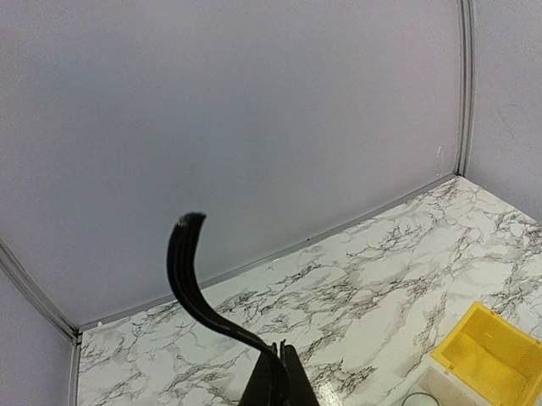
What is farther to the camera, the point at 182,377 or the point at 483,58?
the point at 483,58

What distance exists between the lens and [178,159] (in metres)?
0.477

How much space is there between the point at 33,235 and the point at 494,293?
896 millimetres

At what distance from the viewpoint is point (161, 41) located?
37.3cm

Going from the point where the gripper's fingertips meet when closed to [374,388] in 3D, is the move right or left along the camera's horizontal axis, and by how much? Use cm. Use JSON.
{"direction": "right", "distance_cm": 14.4}

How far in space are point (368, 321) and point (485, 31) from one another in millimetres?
744

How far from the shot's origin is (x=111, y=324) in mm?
542

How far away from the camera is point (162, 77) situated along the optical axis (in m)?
0.401

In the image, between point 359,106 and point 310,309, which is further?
point 359,106

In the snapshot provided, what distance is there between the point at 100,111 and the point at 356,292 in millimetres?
552

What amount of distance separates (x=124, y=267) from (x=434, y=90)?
83.4 cm

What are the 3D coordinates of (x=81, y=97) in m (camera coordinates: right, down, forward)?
(-0.314, -0.179, 0.364)

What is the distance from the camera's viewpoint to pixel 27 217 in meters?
0.406

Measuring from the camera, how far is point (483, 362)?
12.49 inches

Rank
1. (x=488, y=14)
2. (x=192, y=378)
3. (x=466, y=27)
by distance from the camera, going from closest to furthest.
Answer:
(x=192, y=378), (x=488, y=14), (x=466, y=27)

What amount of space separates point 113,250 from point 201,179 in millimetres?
235

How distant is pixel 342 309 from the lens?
0.481 meters

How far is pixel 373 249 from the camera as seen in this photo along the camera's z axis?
0.587 metres

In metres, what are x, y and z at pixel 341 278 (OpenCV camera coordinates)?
(0.129, 0.138, 0.542)

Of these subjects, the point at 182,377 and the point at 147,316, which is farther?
the point at 147,316

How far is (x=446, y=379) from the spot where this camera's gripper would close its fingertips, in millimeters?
314

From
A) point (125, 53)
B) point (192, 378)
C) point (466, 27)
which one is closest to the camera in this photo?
point (125, 53)

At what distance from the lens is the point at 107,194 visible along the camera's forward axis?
45.6cm

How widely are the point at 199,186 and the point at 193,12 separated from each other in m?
0.308

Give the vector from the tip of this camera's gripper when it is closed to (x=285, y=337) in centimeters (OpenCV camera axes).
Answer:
(1.5, 16.8, 36.6)

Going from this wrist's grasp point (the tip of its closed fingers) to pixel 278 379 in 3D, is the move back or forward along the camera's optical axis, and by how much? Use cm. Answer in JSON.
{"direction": "back", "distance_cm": 1.9}

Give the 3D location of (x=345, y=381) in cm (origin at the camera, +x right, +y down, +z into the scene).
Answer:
(10.4, 26.1, 36.9)
